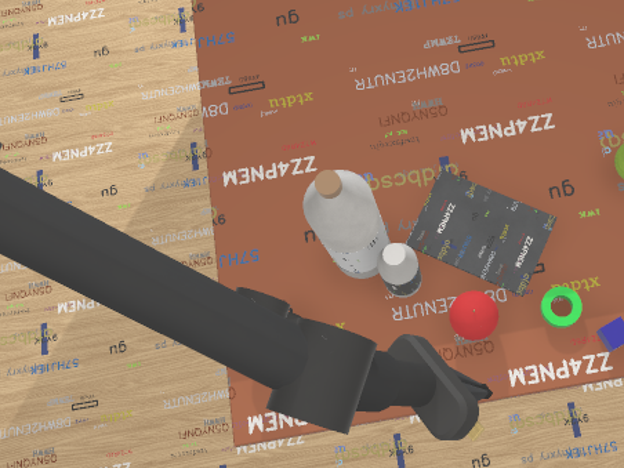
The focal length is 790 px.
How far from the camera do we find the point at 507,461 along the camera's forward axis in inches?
68.10

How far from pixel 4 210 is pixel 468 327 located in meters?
0.671

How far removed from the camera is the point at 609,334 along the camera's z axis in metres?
1.067

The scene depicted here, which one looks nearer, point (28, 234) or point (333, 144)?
point (28, 234)

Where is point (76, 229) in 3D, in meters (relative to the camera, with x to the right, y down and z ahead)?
(-0.167, -0.003, 0.601)

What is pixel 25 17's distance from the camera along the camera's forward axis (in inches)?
89.99

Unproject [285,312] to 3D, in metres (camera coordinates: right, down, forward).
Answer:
(-0.032, 0.097, 0.995)

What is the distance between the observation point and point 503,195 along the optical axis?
1.177 metres

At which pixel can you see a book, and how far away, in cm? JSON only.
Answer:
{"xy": [481, 232], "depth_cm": 116.8}

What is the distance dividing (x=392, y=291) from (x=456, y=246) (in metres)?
0.119

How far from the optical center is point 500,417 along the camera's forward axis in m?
1.758

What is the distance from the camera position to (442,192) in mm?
1196

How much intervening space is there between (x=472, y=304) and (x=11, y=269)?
137.9 cm

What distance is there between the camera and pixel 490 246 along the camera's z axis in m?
1.159

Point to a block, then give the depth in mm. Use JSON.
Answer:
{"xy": [615, 334], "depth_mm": 1066}

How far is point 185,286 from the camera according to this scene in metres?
0.616

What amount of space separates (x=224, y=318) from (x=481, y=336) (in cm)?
56.6

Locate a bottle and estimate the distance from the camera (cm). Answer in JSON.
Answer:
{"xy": [399, 269], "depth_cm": 105.4}
